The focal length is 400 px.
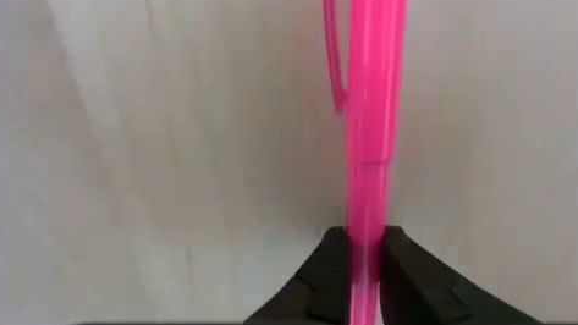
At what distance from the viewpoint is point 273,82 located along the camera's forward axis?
0.301 feet

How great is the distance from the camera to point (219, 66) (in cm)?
9.1

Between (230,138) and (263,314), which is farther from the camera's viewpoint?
(230,138)

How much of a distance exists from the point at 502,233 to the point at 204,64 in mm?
88

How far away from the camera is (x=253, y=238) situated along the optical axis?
104 mm

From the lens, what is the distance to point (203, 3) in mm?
87

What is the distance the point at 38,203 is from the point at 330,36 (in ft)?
0.269

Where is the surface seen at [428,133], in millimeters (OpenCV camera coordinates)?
(34, -7, 94)

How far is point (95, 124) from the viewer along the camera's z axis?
0.096 m

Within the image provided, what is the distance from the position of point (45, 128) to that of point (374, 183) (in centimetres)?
7.8

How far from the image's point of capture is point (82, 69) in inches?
3.63

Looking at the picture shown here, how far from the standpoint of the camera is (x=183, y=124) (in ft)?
0.313

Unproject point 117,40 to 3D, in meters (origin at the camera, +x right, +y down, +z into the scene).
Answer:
(-0.037, -0.027, 0.090)

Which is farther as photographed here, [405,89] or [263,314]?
[405,89]

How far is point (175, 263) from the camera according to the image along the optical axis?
0.348 feet
